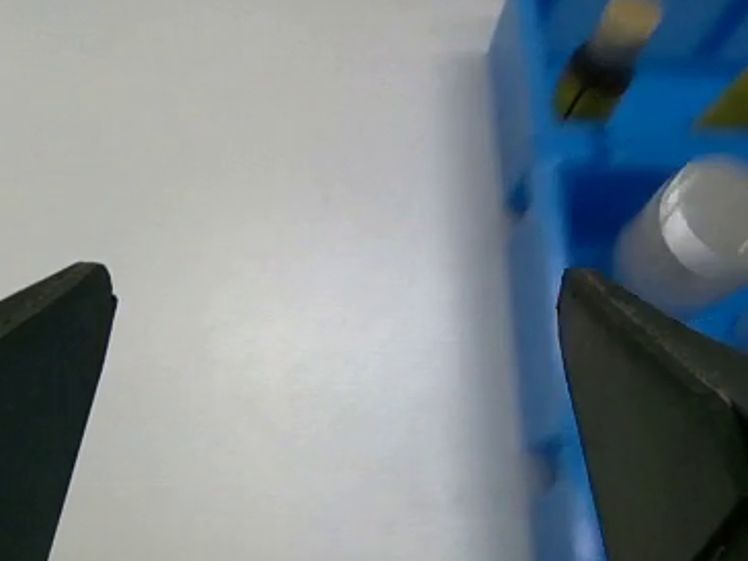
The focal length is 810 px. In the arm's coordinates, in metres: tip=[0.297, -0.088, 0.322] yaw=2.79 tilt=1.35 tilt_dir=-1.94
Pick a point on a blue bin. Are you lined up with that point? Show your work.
Blue bin: at (576, 177)
Spot straight below the gripper: (290, 490)
Gap right in the picture ≈ 0.143 m
Gap up in the picture ≈ 0.150 m
Picture right, in the arm's axes = (cos(yaw), sin(yaw)) = (cos(2.79), sin(2.79)) = (-0.939, 0.344)
Picture up, in the arm's axes = (-sin(yaw), cos(yaw)) = (-0.344, -0.939)
Move = gap right × picture right + gap up × picture up = 0.143 × (-0.939, 0.344) + 0.150 × (-0.344, -0.939) = (-0.186, -0.092) m
Target = tip + move = (0.297, -0.088) + (-0.186, -0.092) = (0.111, -0.180) m
Length of the move = √((-0.186)² + (-0.092)²) = 0.208 m
Lined up (within 0.02 m)? 0.208 ≥ 0.02, so no
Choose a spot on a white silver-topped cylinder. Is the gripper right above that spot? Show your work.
White silver-topped cylinder: at (710, 232)
Spot straight below the gripper: (290, 490)
Gap right in the picture ≈ 0.177 m
Gap up in the picture ≈ 0.094 m
Picture right, in the arm's axes = (cos(yaw), sin(yaw)) = (cos(2.79), sin(2.79)) = (-0.939, 0.344)
Picture up, in the arm's axes = (-sin(yaw), cos(yaw)) = (-0.344, -0.939)
Move = gap right × picture right + gap up × picture up = 0.177 × (-0.939, 0.344) + 0.094 × (-0.344, -0.939) = (-0.199, -0.027) m
Target = tip + move = (0.297, -0.088) + (-0.199, -0.027) = (0.098, -0.115) m
Length of the move = √((-0.199)² + (-0.027)²) = 0.201 m
Lined up (within 0.02 m)? 0.201 ≥ 0.02, so no
